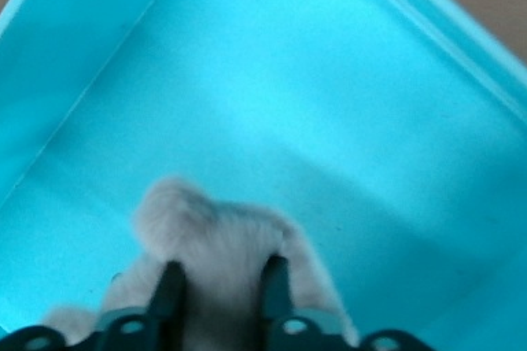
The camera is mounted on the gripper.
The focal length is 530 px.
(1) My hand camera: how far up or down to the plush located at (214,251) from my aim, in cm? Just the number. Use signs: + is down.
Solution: -2.0
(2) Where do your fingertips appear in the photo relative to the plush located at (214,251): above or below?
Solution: below
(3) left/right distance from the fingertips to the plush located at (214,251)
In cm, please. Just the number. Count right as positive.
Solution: -0.3
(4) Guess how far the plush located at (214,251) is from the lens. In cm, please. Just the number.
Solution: 15.7
